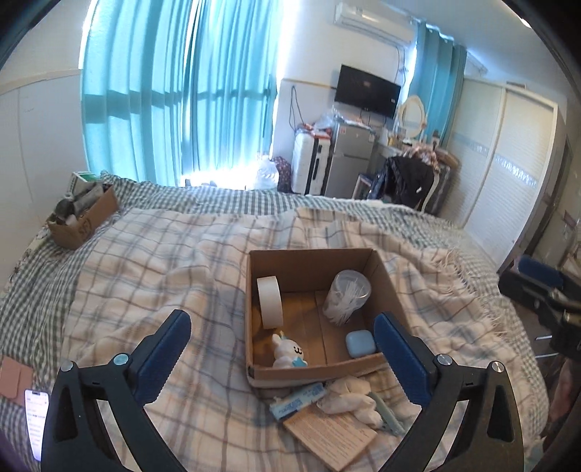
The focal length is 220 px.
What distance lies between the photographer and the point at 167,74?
1.163 m

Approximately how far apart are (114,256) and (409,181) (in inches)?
63.01

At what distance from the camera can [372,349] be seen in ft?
1.045

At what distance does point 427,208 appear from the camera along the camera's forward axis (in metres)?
2.363

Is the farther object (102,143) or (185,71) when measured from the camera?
(185,71)

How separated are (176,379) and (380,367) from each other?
288mm

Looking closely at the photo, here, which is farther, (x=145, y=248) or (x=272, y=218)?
(x=272, y=218)

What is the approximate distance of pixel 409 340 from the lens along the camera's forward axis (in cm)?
7.7

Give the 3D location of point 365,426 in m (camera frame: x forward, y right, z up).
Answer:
(0.207, 0.109, -0.232)

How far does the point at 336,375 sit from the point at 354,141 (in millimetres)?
2093

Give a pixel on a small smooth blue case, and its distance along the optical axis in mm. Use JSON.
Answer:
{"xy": [360, 343], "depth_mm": 326}

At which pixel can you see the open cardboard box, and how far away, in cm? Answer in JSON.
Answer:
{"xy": [312, 312], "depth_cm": 39.1}

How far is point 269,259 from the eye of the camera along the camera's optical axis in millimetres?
356

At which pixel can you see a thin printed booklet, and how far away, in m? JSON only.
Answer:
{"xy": [329, 438], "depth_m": 0.201}

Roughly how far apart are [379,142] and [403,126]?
399mm

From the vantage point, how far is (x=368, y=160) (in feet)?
6.545

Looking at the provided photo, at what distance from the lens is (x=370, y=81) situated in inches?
67.05

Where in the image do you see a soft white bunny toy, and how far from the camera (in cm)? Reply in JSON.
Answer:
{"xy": [287, 350], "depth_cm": 28.7}

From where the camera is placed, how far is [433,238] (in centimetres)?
60.2

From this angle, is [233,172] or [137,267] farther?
[233,172]

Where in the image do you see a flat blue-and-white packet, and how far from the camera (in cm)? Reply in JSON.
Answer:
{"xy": [298, 399], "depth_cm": 23.4}

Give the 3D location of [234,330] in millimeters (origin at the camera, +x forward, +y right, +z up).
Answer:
(327, -74, -127)
